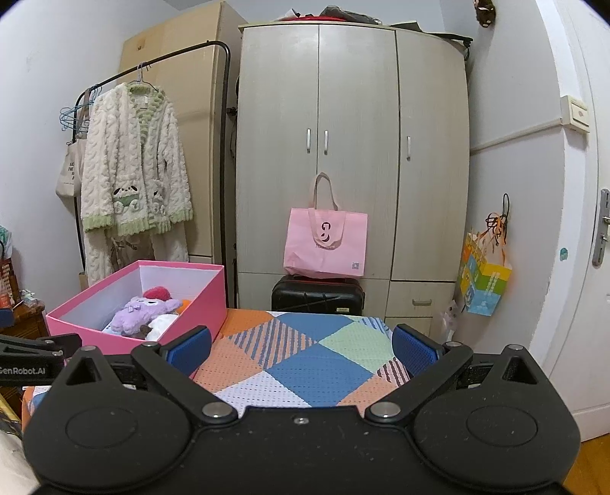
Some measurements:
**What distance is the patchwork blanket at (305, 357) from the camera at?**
43.6 cm.

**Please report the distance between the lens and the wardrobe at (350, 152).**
109.8 cm.

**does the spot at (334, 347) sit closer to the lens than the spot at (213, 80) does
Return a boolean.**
True

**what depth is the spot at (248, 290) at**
130.4 cm.

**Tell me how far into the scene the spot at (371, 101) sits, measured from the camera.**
102.6 cm.

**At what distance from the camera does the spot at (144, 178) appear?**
101.3 cm.

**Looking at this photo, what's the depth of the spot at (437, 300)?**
124.9 cm.

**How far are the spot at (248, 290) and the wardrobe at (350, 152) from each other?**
76.5 cm.

